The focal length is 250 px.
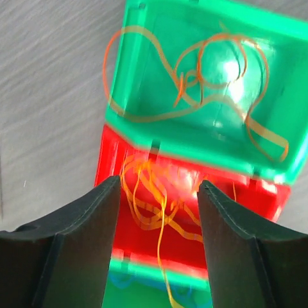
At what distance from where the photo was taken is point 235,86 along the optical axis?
0.860 ft

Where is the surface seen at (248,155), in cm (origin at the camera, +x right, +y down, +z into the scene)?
(8.9, 0.1, 23.4)

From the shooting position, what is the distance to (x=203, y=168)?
0.214 m

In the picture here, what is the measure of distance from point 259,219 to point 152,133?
0.149 m

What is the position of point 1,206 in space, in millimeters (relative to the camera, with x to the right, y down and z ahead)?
(-202, 69, 337)

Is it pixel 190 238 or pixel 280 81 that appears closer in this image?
pixel 280 81

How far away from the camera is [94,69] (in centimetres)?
27.0

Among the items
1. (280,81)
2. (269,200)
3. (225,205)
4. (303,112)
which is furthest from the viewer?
(280,81)

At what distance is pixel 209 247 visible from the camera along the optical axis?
4.48 inches

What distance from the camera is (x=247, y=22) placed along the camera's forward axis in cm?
17.5

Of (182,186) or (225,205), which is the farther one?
(182,186)

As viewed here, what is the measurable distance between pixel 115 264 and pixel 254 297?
213 mm

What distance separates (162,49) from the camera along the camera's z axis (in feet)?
0.838

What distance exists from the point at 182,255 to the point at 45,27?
276mm

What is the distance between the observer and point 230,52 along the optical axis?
0.251 metres

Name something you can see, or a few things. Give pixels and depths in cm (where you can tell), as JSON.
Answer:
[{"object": "red bin", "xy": [110, 160], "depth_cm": 25.7}, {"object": "orange-yellow cable", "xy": [163, 203]}, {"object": "orange cable", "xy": [181, 83]}]

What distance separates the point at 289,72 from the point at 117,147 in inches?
7.17

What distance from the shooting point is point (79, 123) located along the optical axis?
292mm
